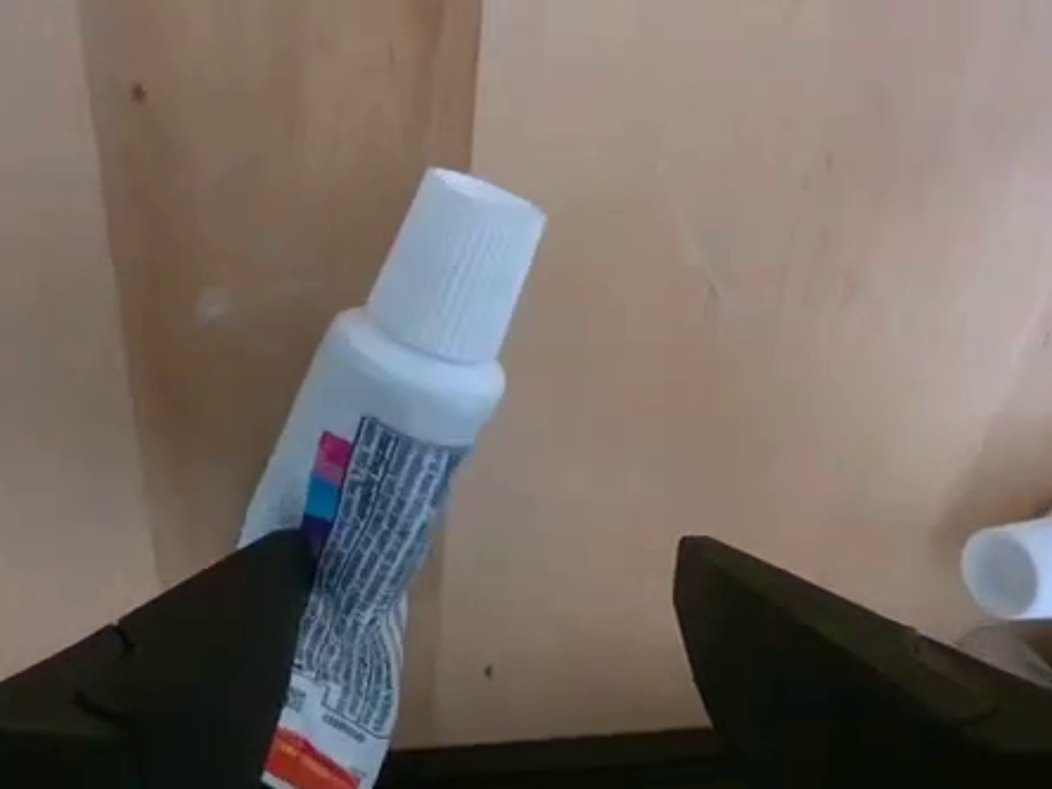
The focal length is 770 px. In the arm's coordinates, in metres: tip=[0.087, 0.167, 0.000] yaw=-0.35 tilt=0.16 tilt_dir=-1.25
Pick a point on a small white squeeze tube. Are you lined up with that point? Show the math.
Small white squeeze tube: at (392, 477)
Where the gripper would land: (486, 508)
Gap right in the picture ~ -0.015 m
Gap up in the picture ~ 0.018 m
Picture right, in the arm's axes = (cos(yaw), sin(yaw)) = (cos(-0.35), sin(-0.35)) = (0.939, -0.343)
Picture up, in the arm's axes = (-sin(yaw), cos(yaw)) = (0.343, 0.939)
Move = gap right * picture right + gap up * picture up = -0.015 * (0.939, -0.343) + 0.018 * (0.343, 0.939) = (-0.008, 0.022) m
Goal = tip + move = (0.087, 0.167) + (-0.008, 0.022) = (0.079, 0.189) m
Distance to move = sqrt((-0.008)**2 + 0.022**2) = 0.023 m
Lined up (within 0.02 m)? 0.023 >= 0.02, so no
